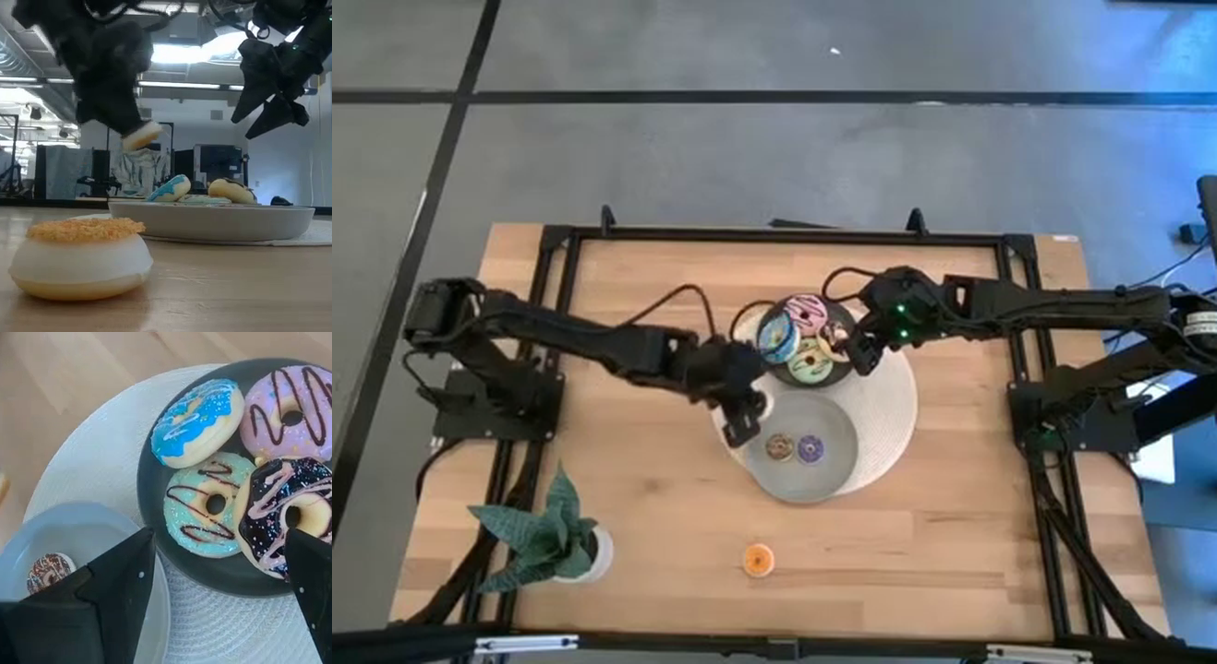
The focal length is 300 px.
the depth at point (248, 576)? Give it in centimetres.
Maybe 21.4 cm.

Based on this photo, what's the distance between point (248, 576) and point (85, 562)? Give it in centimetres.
That's roughly 15.3 cm.

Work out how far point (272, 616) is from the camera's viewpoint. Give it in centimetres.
I'd estimate 21.2 cm.

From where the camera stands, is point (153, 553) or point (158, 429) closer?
It's point (153, 553).

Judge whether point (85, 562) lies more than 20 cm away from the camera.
yes

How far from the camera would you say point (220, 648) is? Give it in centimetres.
Point (220, 648) sits about 22.1 cm away.

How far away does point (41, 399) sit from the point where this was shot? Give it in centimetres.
Somewhere near 38.3 cm.

